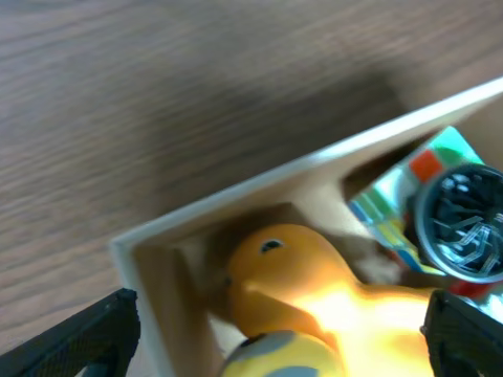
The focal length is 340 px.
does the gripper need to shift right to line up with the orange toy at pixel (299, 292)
yes
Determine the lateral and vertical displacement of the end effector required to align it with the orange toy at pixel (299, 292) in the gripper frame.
Move 11 mm right and 37 mm down.
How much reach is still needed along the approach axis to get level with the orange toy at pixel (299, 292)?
Roughly 46 mm ahead of the tips.
